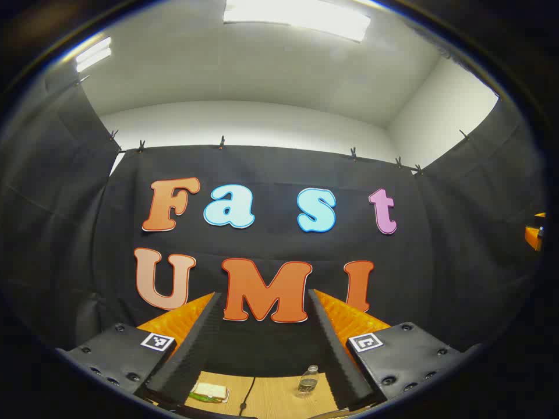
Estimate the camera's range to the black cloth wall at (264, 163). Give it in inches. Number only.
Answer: 25.3
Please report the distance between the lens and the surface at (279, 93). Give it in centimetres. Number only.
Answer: 152.5
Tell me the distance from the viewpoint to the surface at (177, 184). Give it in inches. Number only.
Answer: 22.9
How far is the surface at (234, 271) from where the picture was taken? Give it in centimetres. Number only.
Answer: 53.3
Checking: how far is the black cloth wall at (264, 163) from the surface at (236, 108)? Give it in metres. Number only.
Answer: 1.213
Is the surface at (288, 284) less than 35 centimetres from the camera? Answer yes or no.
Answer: no
